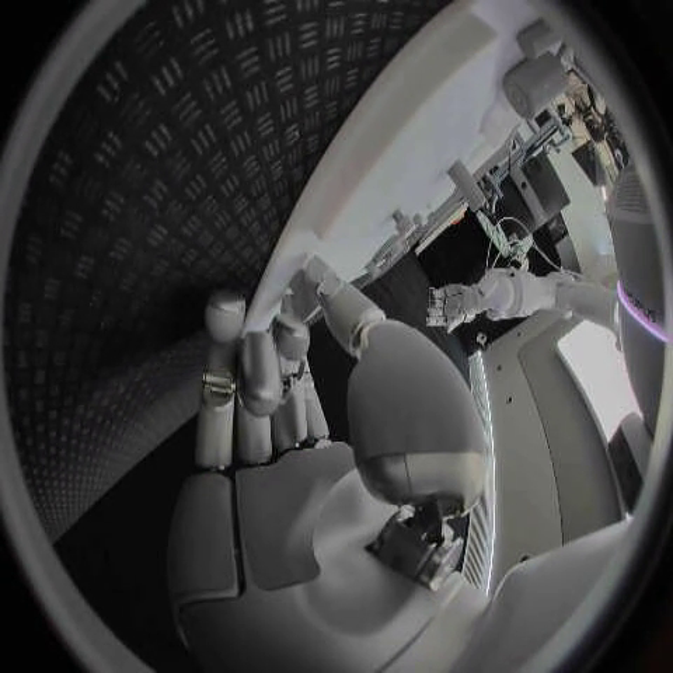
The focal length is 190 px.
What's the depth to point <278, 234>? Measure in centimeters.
The camera is 8.9 cm from point <278, 234>.

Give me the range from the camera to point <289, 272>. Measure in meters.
I'd estimate 0.119 m.

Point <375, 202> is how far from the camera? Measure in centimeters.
It's roughly 8.8 cm from the lens.

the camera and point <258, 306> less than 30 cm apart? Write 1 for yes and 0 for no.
1

